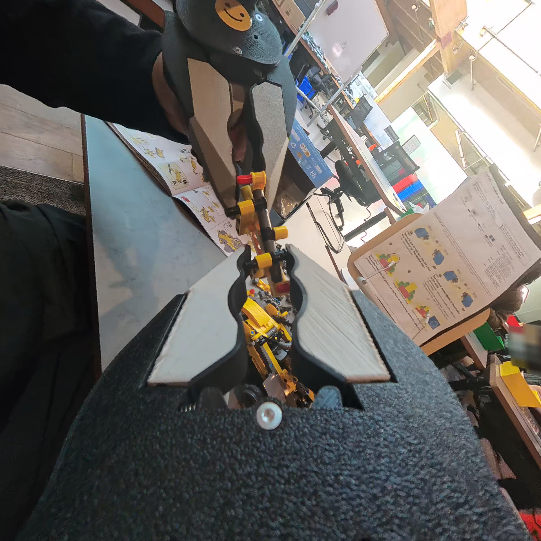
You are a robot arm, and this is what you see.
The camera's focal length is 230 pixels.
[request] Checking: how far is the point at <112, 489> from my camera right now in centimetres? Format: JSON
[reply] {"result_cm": 4}
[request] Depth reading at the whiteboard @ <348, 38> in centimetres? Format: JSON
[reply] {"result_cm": 254}
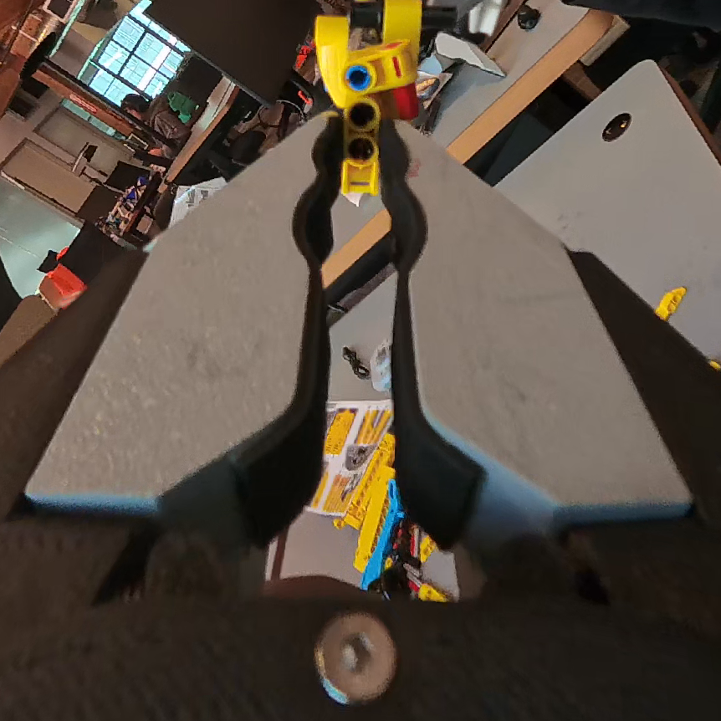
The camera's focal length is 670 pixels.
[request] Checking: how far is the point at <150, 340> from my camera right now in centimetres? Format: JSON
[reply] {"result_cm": 8}
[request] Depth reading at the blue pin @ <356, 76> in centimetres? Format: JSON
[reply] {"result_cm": 13}
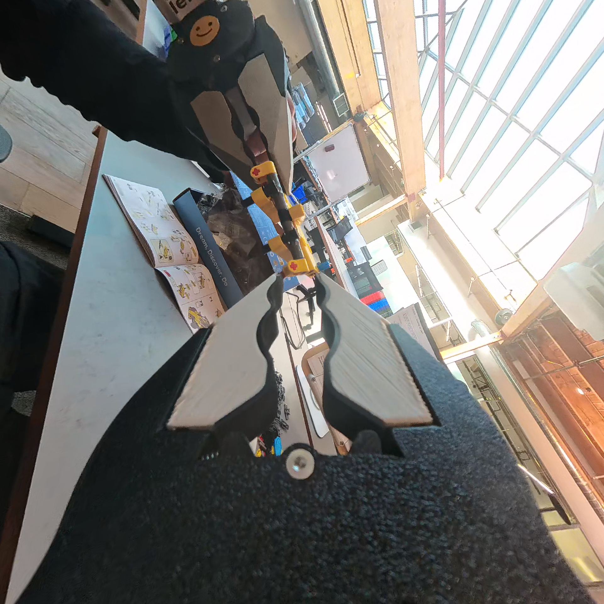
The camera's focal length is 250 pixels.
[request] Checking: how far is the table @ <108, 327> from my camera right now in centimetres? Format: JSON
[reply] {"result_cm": 35}
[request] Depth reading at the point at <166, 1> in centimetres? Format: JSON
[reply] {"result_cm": 18}
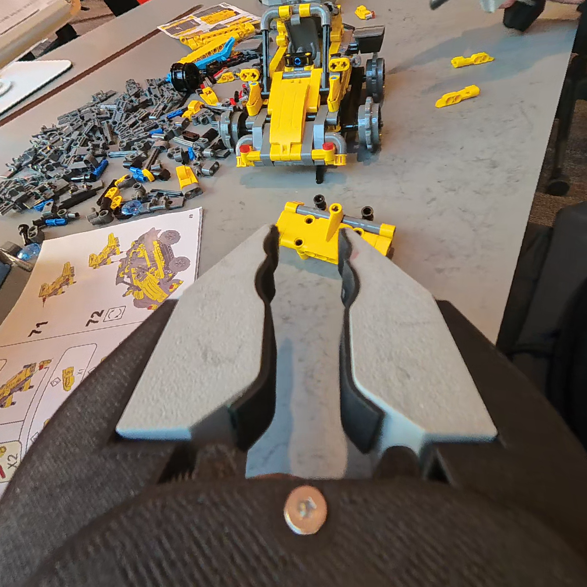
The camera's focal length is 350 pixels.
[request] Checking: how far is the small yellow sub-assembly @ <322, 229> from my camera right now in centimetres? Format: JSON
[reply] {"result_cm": 21}
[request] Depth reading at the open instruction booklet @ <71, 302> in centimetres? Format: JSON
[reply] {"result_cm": 24}
